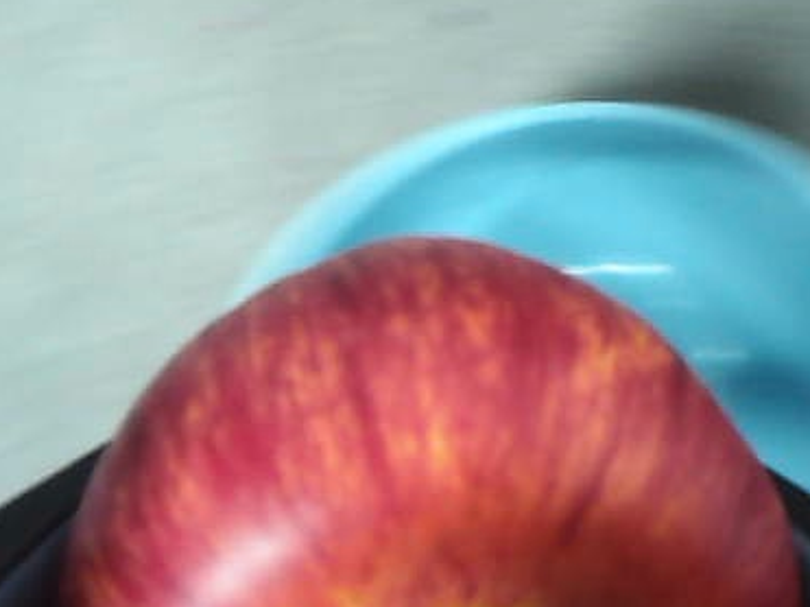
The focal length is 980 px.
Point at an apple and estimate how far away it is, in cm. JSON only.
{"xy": [431, 474], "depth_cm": 7.4}
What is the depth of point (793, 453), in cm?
17.9
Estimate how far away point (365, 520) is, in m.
0.074
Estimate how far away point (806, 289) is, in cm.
16.5
